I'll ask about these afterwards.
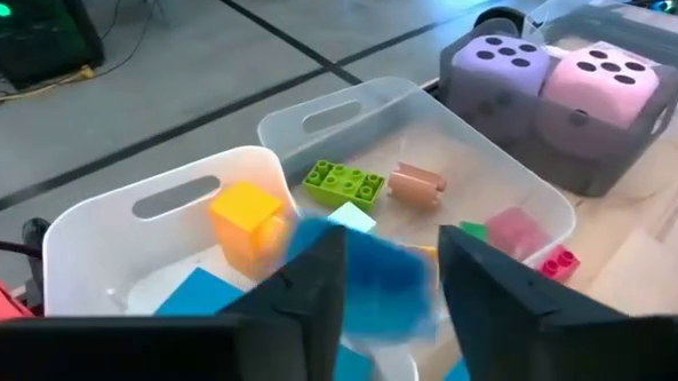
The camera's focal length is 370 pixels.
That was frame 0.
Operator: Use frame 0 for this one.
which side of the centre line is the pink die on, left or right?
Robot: right
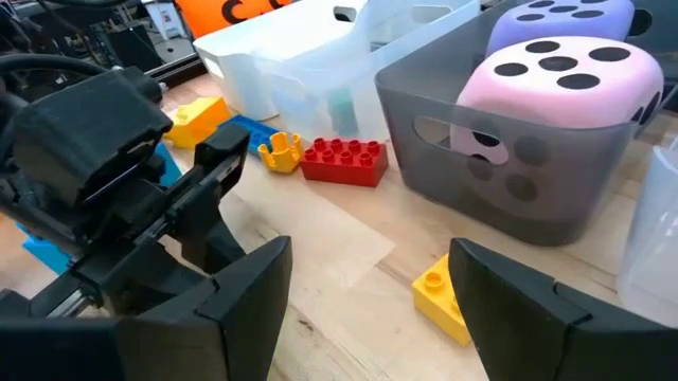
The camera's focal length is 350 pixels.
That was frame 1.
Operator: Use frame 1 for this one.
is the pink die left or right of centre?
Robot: right
